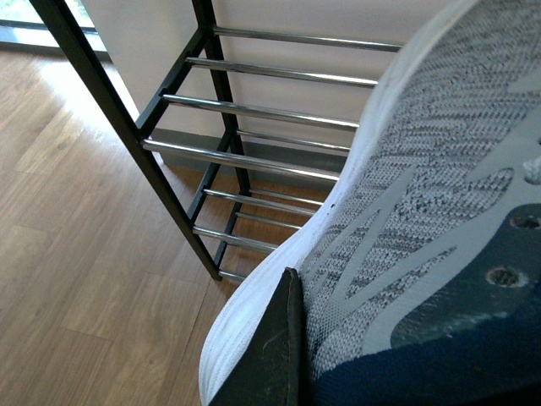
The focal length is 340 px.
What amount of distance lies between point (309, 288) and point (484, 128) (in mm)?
62

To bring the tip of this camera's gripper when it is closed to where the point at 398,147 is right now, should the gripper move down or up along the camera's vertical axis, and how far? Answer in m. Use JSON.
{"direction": "up", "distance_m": 0.040}

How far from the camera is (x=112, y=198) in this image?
0.834 m

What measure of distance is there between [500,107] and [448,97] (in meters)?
0.018

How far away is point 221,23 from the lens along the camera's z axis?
45.7 centimetres

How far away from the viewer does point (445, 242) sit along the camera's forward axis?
0.072m

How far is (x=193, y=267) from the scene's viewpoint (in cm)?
71.7

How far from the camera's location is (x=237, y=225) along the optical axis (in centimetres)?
73.8

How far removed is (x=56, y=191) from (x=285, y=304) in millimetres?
961

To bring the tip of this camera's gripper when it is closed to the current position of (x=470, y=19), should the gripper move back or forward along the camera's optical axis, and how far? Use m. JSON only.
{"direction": "forward", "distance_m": 0.023}

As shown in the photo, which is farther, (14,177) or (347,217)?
(14,177)

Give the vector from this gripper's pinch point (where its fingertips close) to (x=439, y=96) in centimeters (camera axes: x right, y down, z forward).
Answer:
(4.6, -5.7, 0.7)

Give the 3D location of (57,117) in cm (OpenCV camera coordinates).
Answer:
(-64.3, -27.2, 101.5)

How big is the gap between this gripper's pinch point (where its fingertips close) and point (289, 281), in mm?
15

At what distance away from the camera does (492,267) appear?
6.4 cm

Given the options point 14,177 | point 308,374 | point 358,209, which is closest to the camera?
point 308,374

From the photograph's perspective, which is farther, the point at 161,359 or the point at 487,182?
the point at 161,359

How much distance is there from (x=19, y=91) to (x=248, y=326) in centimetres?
134.4

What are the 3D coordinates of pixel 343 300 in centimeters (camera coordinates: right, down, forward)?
(1.7, 2.1, 7.6)

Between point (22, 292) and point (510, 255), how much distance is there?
889mm

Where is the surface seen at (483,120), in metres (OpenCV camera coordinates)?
(0.058, -0.024, 0.091)

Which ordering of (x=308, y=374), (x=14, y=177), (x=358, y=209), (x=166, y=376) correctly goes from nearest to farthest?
1. (x=308, y=374)
2. (x=358, y=209)
3. (x=166, y=376)
4. (x=14, y=177)

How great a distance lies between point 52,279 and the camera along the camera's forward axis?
2.386ft

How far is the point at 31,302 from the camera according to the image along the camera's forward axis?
0.702 metres

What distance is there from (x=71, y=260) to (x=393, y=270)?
2.724ft

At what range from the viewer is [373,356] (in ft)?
0.209

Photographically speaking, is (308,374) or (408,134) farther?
(408,134)
